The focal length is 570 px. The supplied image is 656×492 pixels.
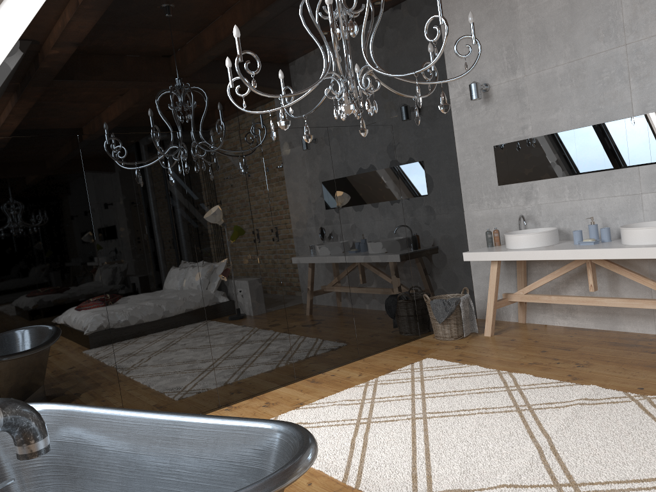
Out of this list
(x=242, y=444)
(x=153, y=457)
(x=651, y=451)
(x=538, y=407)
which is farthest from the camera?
(x=538, y=407)

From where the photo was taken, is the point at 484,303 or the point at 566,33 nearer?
the point at 566,33

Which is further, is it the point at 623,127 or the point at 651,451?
the point at 623,127

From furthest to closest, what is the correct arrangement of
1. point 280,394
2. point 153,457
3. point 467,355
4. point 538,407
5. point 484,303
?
point 484,303
point 467,355
point 280,394
point 538,407
point 153,457

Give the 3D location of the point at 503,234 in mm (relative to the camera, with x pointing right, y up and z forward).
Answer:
(1669, 107, 5411)

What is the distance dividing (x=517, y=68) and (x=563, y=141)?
79cm

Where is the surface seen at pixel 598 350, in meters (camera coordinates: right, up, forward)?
(2.01, -0.78, 4.22)

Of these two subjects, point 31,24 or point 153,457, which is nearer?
point 153,457

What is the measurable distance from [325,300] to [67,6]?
2777 millimetres

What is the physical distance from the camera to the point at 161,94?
3915mm

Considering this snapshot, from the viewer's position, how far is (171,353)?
3.90 meters

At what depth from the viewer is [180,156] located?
3.98 m

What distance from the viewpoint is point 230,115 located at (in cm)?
422

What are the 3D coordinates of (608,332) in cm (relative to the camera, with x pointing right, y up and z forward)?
(230, -71, 465)

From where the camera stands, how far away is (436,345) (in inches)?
197

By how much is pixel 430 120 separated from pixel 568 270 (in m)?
1.92

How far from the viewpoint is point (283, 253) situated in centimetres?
446

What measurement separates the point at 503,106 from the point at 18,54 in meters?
3.90

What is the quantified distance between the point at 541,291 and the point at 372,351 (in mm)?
1649

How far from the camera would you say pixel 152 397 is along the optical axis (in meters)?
3.81

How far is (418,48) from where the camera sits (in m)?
5.43

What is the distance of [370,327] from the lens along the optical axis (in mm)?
4967

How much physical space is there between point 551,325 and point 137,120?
3.89 meters
